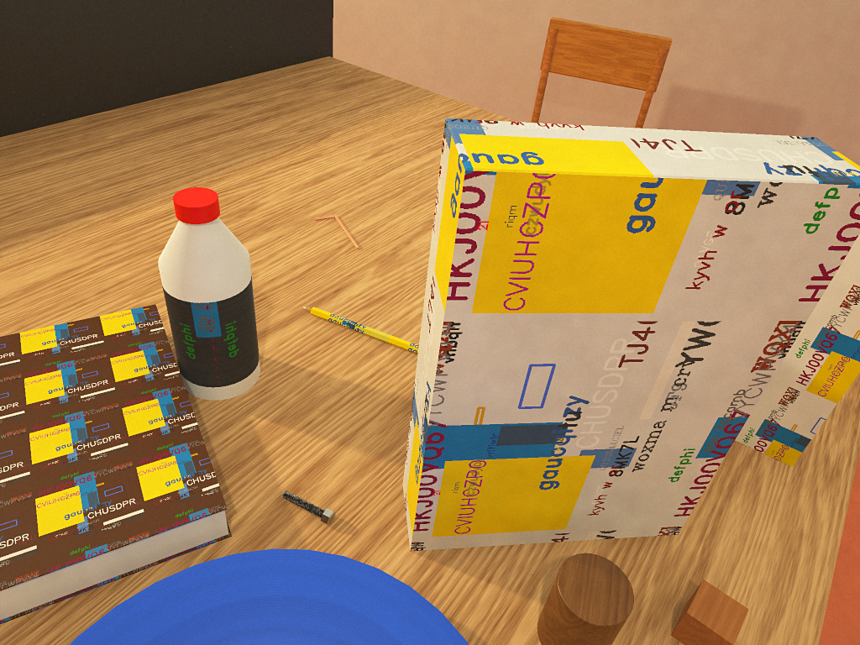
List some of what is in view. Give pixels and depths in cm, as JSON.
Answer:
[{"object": "bottle", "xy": [209, 300], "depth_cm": 45.5}, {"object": "cylinder", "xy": [586, 603], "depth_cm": 35.1}]

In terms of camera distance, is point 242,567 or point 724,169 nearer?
point 724,169

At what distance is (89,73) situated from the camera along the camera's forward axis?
0.909 m

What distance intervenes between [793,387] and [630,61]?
6.572 ft

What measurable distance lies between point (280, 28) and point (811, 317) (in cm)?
103.7

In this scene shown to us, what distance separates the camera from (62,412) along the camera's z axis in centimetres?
45.1

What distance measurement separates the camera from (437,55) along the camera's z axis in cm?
297.9

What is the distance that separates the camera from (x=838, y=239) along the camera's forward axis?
302 mm

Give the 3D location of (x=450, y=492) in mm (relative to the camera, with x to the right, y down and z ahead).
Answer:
(13, 106, 391)

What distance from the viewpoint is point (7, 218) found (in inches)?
27.44

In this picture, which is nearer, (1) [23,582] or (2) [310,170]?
(1) [23,582]

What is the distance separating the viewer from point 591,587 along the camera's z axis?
1.176 ft

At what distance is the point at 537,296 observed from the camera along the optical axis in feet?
0.985

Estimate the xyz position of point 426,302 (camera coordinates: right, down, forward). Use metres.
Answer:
(-0.002, -0.011, 0.356)

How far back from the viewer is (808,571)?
1.465ft

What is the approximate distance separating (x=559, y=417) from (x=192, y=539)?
0.250 m

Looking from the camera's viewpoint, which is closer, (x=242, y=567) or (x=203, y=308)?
(x=242, y=567)

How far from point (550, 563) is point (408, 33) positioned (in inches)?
116.65
